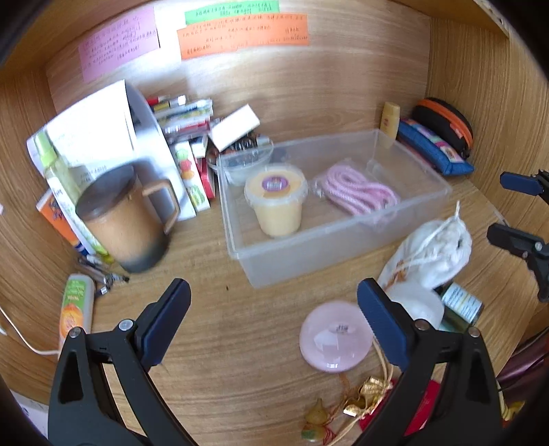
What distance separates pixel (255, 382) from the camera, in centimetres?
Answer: 14.4
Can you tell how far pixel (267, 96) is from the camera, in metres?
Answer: 0.315
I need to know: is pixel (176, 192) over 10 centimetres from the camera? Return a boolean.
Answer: True
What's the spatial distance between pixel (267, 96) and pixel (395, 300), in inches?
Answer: 13.5
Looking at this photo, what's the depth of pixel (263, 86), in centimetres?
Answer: 30.1
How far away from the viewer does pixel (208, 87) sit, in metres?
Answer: 0.278
